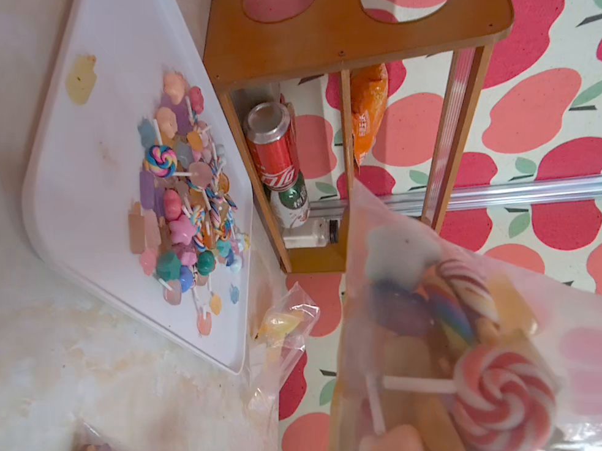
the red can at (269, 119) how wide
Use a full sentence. The breadth of the red can at (269, 119) is about 0.061 m.
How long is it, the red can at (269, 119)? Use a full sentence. The longest visible dimension of the red can at (269, 119) is 0.117 m.
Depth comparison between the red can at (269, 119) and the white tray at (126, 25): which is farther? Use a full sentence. For the red can at (269, 119) versus the white tray at (126, 25), the deeper object is the red can.
